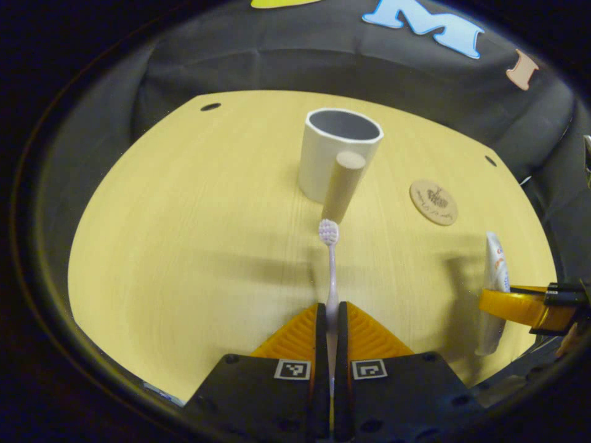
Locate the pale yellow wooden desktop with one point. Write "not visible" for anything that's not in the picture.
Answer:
column 178, row 246
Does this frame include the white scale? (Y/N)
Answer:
N.
